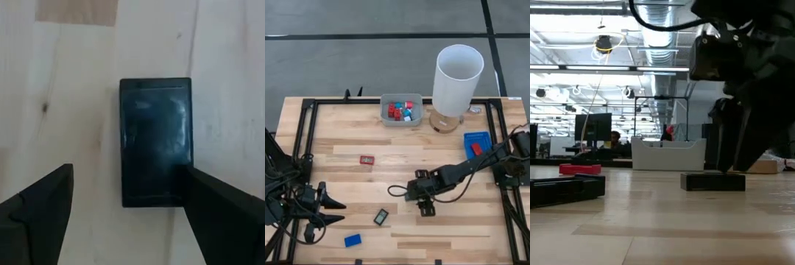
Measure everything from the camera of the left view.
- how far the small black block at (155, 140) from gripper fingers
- Approx. 2 cm
